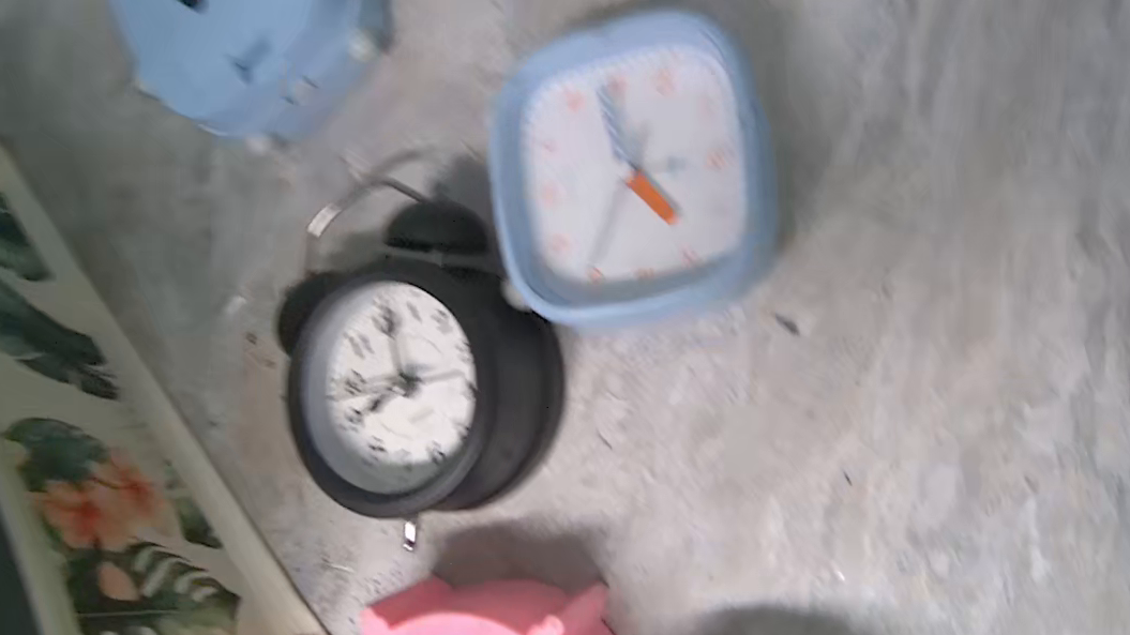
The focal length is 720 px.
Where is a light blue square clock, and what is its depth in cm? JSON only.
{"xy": [630, 140], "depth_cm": 25.4}
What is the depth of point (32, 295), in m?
0.301
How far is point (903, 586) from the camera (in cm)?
24.5
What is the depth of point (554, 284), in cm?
25.8
